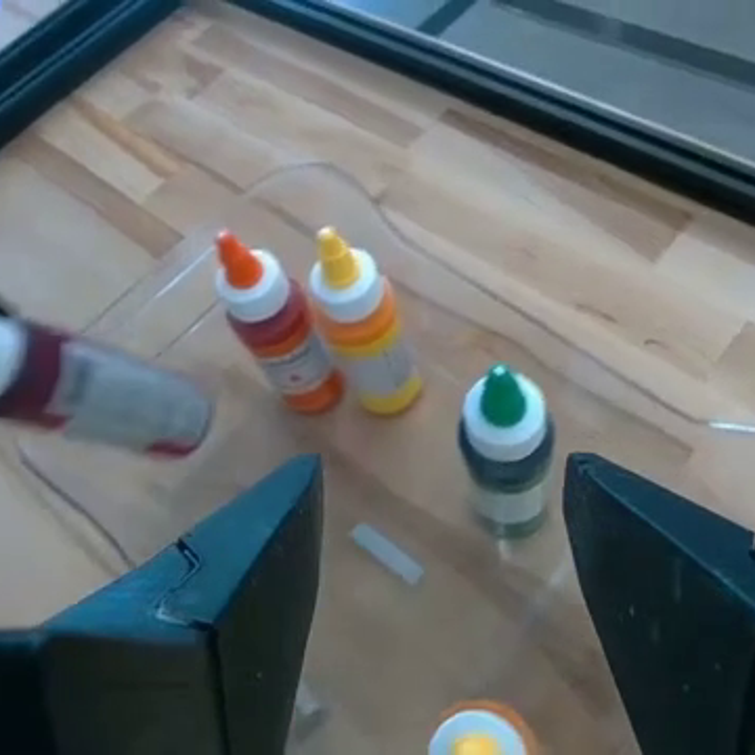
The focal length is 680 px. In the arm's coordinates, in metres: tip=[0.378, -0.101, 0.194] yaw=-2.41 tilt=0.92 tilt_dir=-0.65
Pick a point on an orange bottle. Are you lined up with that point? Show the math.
Orange bottle: at (263, 296)
Going straight down, the gripper lands at: (540, 666)
Gap right in the picture ≈ -0.090 m
Gap up in the picture ≈ 0.128 m
Picture right, in the arm's axes = (cos(yaw), sin(yaw)) = (cos(-2.41), sin(-2.41)) = (-0.744, -0.668)
Picture up, in the arm's axes = (-sin(yaw), cos(yaw)) = (0.668, -0.744)
Move = gap right × picture right + gap up × picture up = -0.090 × (-0.744, -0.668) + 0.128 × (0.668, -0.744) = (0.152, -0.035) m
Target = tip + move = (0.378, -0.101) + (0.152, -0.035) = (0.530, -0.136) m
Distance to move = √(0.152² + (-0.035)²) = 0.156 m
Lined up (within 0.02 m)? 0.156 ≥ 0.02, so no
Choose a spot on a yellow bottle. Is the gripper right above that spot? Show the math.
Yellow bottle: at (347, 284)
Going straight down, the gripper lands at: (540, 666)
Gap right in the picture ≈ -0.054 m
Gap up in the picture ≈ 0.125 m
Picture right, in the arm's axes = (cos(yaw), sin(yaw)) = (cos(-2.41), sin(-2.41)) = (-0.744, -0.668)
Picture up, in the arm's axes = (-sin(yaw), cos(yaw)) = (0.668, -0.744)
Move = gap right × picture right + gap up × picture up = -0.054 × (-0.744, -0.668) + 0.125 × (0.668, -0.744) = (0.124, -0.057) m
Target = tip + move = (0.378, -0.101) + (0.124, -0.057) = (0.502, -0.158) m
Distance to move = √(0.124² + (-0.057)²) = 0.136 m
Lined up (within 0.02 m)? 0.136 ≥ 0.02, so no
